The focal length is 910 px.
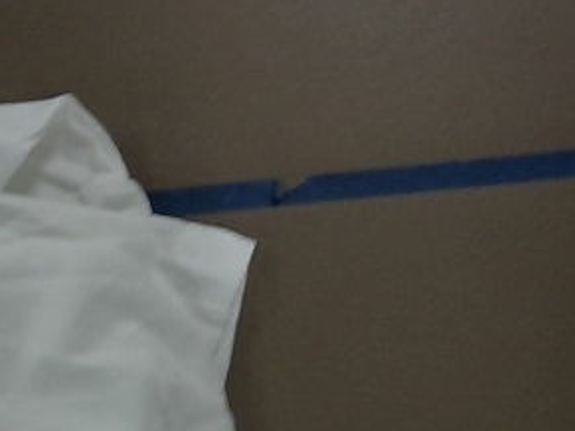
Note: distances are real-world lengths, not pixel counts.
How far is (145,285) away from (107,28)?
3.89 inches

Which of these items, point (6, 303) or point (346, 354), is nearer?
point (6, 303)

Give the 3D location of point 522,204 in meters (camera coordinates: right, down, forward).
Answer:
(0.082, -0.004, 0.328)

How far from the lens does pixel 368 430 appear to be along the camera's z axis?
0.307 m

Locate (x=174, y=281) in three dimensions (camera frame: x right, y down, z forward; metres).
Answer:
(-0.037, 0.022, 0.301)

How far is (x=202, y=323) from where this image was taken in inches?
11.80

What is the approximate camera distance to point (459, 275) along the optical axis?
321mm

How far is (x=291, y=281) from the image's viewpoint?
31.5cm

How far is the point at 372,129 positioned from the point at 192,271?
0.083 metres

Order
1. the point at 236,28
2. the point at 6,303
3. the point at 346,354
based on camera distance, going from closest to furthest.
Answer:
the point at 6,303, the point at 346,354, the point at 236,28

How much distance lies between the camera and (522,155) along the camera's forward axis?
0.332 m

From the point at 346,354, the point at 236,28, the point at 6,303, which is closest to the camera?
the point at 6,303

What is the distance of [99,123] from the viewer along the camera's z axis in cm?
32.1

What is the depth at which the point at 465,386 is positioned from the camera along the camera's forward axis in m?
0.313

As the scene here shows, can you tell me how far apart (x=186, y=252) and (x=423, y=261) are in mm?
82

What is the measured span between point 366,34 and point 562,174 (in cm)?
8.6

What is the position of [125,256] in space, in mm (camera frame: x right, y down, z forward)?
(-53, 13, 297)

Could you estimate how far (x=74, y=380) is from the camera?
28.7 cm

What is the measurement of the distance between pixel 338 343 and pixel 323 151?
2.66 inches

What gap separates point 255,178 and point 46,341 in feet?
0.299

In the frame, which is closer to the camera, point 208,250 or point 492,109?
point 208,250

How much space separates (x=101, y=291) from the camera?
11.47 inches
